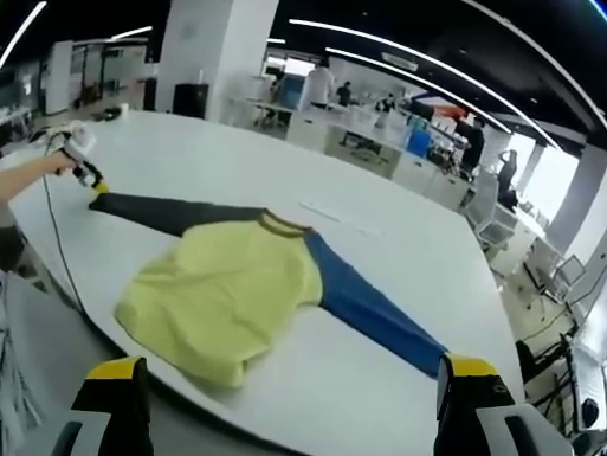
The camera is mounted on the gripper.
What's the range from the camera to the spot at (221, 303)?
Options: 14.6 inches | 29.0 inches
14.6 inches

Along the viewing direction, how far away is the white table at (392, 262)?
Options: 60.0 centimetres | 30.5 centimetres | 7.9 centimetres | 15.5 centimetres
60.0 centimetres

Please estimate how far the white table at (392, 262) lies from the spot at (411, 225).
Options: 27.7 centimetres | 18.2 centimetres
27.7 centimetres

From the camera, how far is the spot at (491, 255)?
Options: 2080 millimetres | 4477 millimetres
2080 millimetres

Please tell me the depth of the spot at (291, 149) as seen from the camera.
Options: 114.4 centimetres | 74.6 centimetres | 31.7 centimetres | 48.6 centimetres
114.4 centimetres

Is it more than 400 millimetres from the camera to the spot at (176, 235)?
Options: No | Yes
Yes

